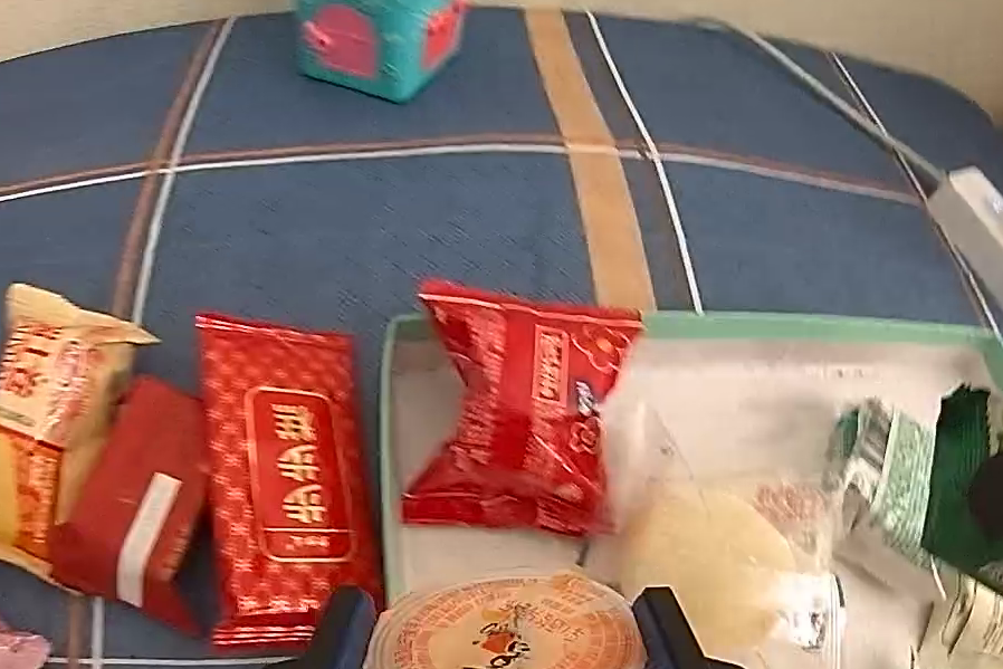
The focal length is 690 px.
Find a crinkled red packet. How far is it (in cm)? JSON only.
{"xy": [517, 423], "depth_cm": 20.1}
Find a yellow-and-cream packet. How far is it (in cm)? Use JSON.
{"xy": [37, 435], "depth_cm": 19.2}
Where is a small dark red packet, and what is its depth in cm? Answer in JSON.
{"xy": [132, 507], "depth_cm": 19.4}
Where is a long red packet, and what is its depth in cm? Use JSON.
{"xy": [288, 479], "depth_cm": 21.0}
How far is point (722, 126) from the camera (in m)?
0.351
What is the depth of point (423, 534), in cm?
22.7
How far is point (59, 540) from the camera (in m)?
0.188
